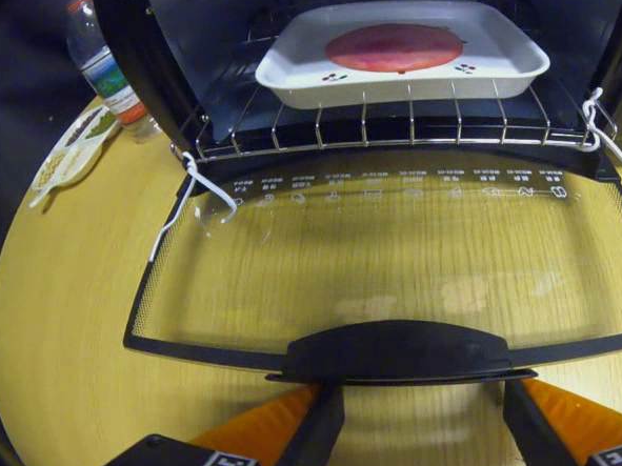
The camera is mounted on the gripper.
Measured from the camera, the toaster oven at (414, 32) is 18.4 cm away.
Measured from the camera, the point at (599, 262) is 14.2 cm away.
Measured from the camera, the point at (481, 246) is 16.7 cm away.
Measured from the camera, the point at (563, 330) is 13.2 cm away.
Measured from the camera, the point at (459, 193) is 18.7 cm away.
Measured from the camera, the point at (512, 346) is 13.7 cm away.
